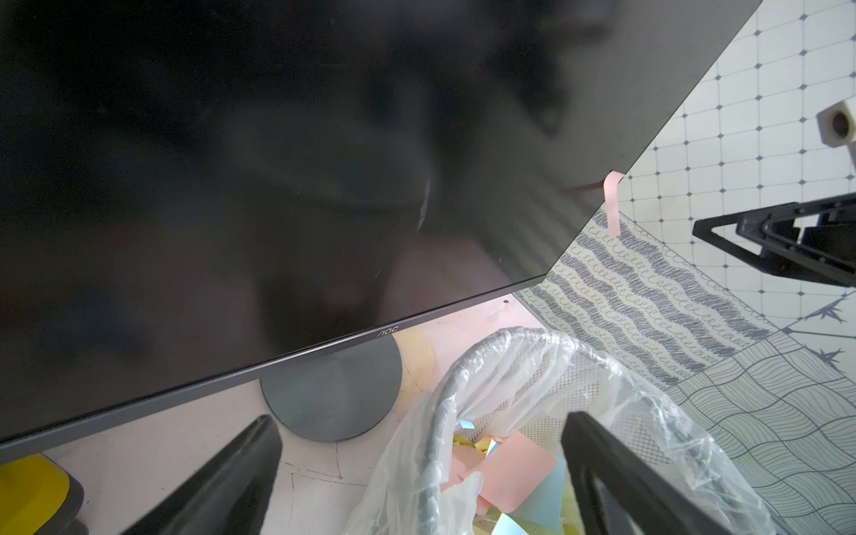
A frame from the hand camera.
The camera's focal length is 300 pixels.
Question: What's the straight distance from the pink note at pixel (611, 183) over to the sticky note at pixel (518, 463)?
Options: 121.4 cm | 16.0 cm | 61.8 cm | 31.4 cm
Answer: 31.4 cm

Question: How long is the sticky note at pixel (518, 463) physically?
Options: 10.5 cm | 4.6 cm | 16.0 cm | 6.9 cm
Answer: 6.9 cm

